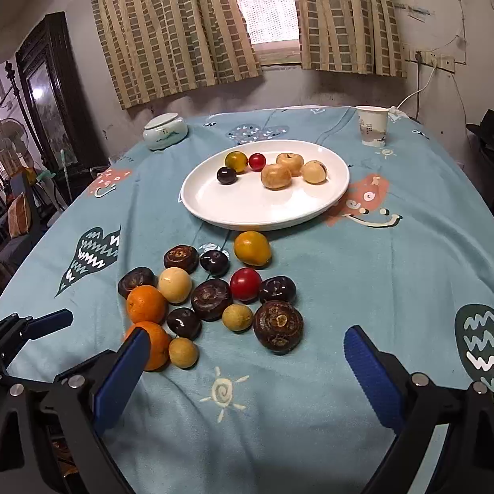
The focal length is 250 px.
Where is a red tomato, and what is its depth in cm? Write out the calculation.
Location: (246, 279)
Edges: (230, 279), (258, 288)
Span in pixels = √((258 − 230)² + (288 − 279)²) = 29 px
True span ≈ 2.8 cm
Depth = focal length × true span ÷ span in pixels = 250 × 2.8 ÷ 29 = 24.1 cm
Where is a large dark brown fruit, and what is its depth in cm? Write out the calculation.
Location: (277, 319)
Edges: (259, 307), (297, 344)
Span in pixels = √((297 − 259)² + (344 − 307)²) = 53 px
True span ≈ 4.5 cm
Depth = focal length × true span ÷ span in pixels = 250 × 4.5 ÷ 53 = 21.2 cm
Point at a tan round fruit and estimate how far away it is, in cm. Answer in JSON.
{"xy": [182, 350], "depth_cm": 19.8}
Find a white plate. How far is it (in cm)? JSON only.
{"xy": [240, 206], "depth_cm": 34.7}
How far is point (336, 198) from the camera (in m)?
0.278
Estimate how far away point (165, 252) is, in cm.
32.0
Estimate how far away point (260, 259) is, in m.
0.259
